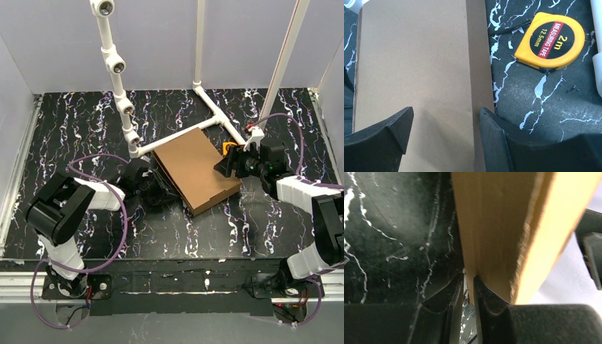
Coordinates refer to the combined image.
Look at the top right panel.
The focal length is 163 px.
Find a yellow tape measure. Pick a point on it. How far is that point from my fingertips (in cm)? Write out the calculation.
Where the fingertips would meet: at (444, 110), depth ≈ 14.9 cm
Yellow tape measure: at (550, 40), depth ≈ 16.6 cm
Forward = object depth − fingertip depth = 16.6 − 14.9 = 1.7 cm
Right of the fingertips ≈ 10.8 cm
Down from the fingertips ≈ -7.0 cm
Distance = √(forward² + right² + down²) = √(1.7² + 10.8² + (-7.0)²) = 13.0 cm
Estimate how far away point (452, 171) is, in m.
0.146
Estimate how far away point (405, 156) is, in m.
0.178
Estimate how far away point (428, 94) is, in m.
0.172
